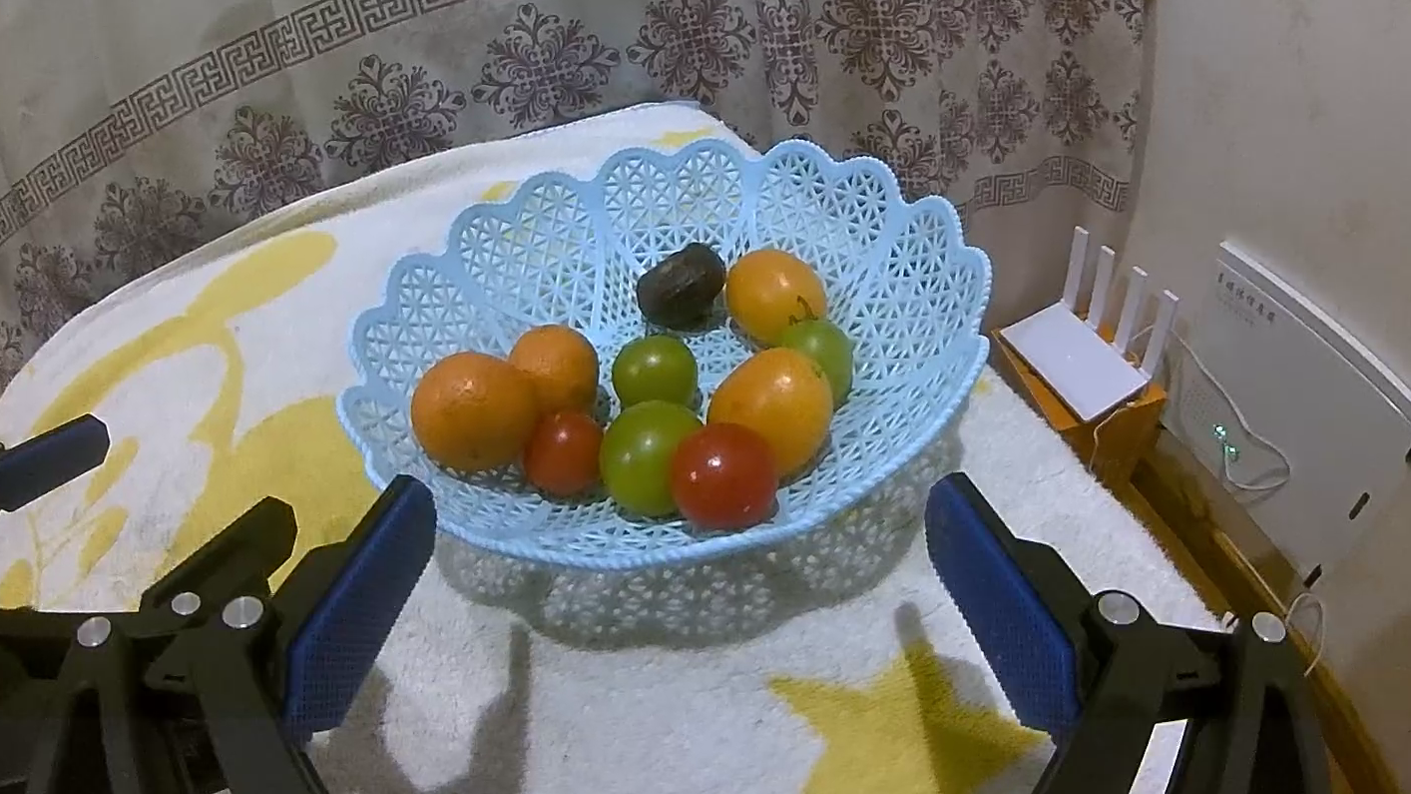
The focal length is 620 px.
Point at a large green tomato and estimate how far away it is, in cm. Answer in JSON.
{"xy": [640, 441], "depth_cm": 17.3}
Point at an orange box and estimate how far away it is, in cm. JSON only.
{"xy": [1111, 441], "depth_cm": 72.8}
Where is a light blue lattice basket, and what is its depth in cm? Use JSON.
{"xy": [562, 253], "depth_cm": 28.2}
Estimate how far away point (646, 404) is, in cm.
18.3
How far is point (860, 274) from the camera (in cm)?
23.8
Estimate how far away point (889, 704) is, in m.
0.12
